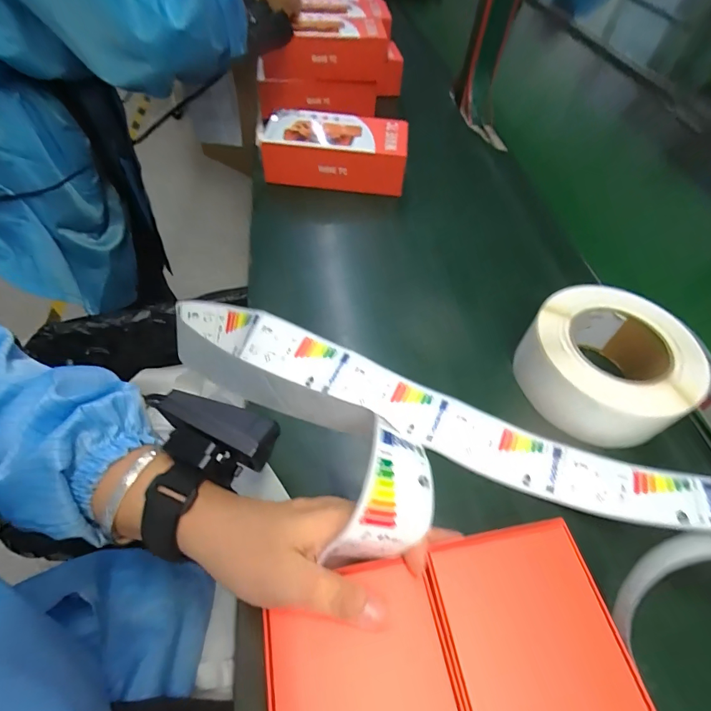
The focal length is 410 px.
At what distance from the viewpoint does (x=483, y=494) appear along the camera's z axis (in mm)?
325

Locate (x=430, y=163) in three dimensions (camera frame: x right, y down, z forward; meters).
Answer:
(0.120, -0.310, 0.659)

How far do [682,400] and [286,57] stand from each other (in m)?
0.618

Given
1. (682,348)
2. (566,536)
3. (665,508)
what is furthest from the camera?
(682,348)

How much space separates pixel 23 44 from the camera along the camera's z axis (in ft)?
1.475

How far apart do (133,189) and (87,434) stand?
759mm

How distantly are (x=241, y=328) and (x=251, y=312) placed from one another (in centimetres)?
2.0

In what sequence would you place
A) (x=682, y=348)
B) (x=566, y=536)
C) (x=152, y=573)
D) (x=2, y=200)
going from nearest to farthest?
(x=566, y=536)
(x=682, y=348)
(x=152, y=573)
(x=2, y=200)

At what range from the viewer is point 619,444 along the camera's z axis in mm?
341

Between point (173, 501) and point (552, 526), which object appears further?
point (552, 526)

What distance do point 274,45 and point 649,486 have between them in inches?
25.24

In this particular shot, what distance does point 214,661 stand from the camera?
370 mm

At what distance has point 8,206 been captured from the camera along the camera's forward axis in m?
0.575

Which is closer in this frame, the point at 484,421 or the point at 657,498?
the point at 657,498

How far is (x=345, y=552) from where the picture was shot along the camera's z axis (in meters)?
0.229

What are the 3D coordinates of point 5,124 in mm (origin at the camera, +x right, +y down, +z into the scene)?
(-437, -288, 510)

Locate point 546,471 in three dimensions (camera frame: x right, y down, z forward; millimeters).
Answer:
(150, 92, 323)

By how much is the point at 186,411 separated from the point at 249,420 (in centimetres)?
3.8

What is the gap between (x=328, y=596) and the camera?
0.204 m

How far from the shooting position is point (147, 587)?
1.196 ft

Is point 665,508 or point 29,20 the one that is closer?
point 665,508

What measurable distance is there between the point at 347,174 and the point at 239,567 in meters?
0.466

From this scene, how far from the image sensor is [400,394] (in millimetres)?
363
